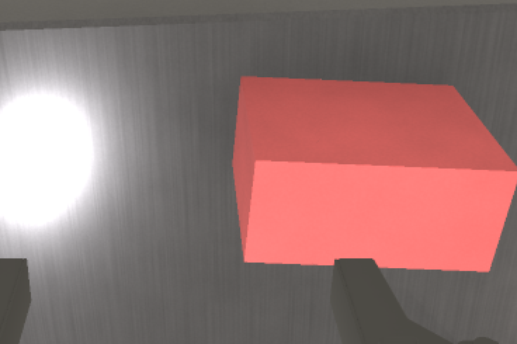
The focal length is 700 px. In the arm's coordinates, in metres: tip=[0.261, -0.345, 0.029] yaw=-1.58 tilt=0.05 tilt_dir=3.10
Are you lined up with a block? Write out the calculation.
Block: pixel (367, 174)
Going straight down, the gripper lands at: (181, 103)
Offset right in the picture ≈ 0.048 m
Offset up in the picture ≈ 0.005 m, after correcting for the viewing angle (in raw pixels, the point is below the landing spot)
Picture right, in the arm's axes = (cos(yaw), sin(yaw)) = (cos(-1.58), sin(-1.58)) = (-0.009, -1.000)
Picture up, in the arm's axes = (-sin(yaw), cos(yaw)) = (1.000, -0.009)
Move = offset right × picture right + offset up × picture up = 0.048 × (-0.009, -1.000) + 0.005 × (1.000, -0.009) = (0.005, -0.048) m
Goal = tip + move = (0.261, -0.345) + (0.005, -0.048) = (0.266, -0.393) m
Length of the move = √(0.005² + (-0.048)²) = 0.048 m
Lined up (within 0.02 m)? 0.048 ≥ 0.02, so no
